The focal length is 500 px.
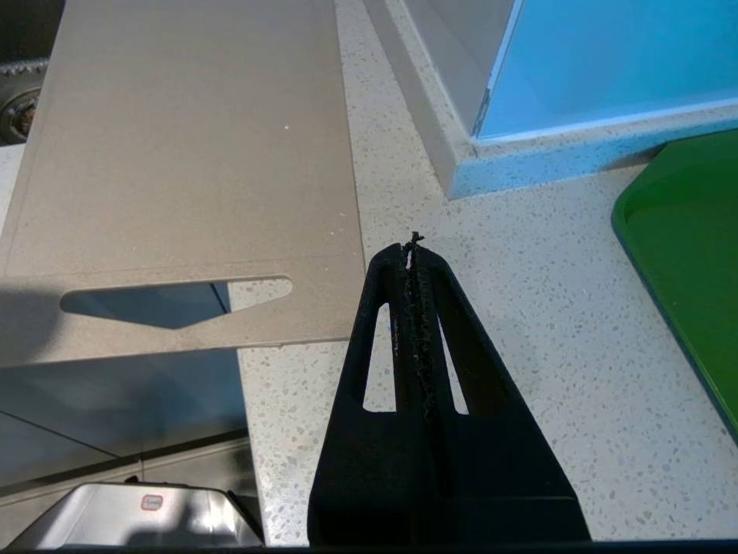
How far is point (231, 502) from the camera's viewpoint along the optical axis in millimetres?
759

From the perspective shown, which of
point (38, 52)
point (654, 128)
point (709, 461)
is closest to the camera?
point (709, 461)

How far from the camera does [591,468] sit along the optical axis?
0.929 ft

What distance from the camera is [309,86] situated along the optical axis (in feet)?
1.345

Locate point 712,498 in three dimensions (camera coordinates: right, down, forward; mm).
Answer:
(193, 125, 278)

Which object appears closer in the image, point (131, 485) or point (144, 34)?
point (144, 34)

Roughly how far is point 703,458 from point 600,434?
0.060m

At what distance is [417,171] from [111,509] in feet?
2.338

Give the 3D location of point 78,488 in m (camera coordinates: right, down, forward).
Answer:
(-0.453, 0.329, 0.756)

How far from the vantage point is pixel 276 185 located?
1.176 ft

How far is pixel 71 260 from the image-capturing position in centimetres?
32.0

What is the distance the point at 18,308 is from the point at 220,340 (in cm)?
12.8

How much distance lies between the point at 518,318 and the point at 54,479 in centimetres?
104.7

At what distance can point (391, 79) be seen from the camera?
0.421m

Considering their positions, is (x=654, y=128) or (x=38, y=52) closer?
(x=654, y=128)

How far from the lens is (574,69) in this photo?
0.306m

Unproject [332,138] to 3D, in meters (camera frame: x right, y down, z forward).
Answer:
(-0.029, -0.108, 0.385)

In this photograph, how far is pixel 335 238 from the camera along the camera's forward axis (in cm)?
34.0

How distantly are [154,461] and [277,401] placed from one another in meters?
0.864

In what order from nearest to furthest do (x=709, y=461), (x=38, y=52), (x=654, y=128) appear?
(x=709, y=461)
(x=654, y=128)
(x=38, y=52)

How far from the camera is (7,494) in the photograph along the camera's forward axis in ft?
3.137

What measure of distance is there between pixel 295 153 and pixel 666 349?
290mm
